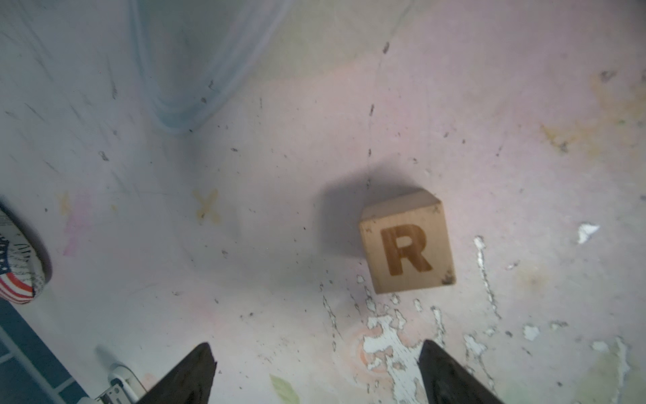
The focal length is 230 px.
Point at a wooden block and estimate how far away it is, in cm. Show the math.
Pixel: (402, 226)
Opposite edges: (365, 250), (448, 235)
Apparent span = √((448 − 365)² + (250 − 235)²) = 84 px
True span ≈ 2.9 cm
Depth = focal length × true span ÷ apparent span = 230 × 2.9 ÷ 84 = 7.9 cm
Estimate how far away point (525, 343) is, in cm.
10.8
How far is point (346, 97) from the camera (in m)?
0.10
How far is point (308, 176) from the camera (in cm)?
11.7
